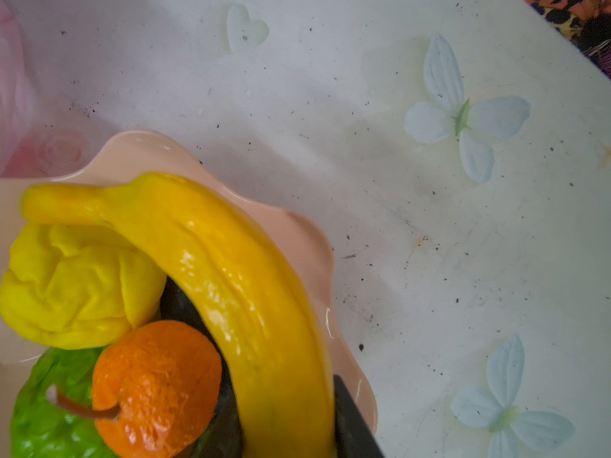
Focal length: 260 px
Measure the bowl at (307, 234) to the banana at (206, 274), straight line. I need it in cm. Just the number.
7.6

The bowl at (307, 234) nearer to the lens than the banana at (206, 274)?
no

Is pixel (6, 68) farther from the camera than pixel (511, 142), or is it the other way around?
pixel (511, 142)

